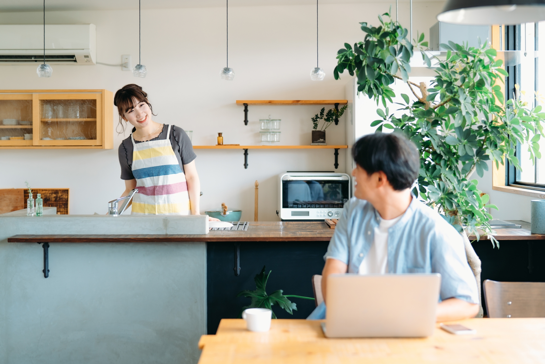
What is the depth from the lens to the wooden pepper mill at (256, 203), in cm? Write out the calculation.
Edges: (256, 180), (256, 221)
Physical span parallel to the image plane: about 39.3 cm
Span in the image = 221 - 180 = 41 px
Focal length: about 410 px
Depth = focal length * physical span / span in the image = 410 * 39.3 / 41 = 393.0 cm
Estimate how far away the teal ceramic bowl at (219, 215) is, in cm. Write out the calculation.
Edges: (205, 213), (241, 215)
Physical span parallel to the image plane: about 32.8 cm
Span in the image = sqrt((241 - 205)^2 + (215 - 213)^2) = 36 px
Depth = focal length * physical span / span in the image = 410 * 32.8 / 36 = 373.6 cm
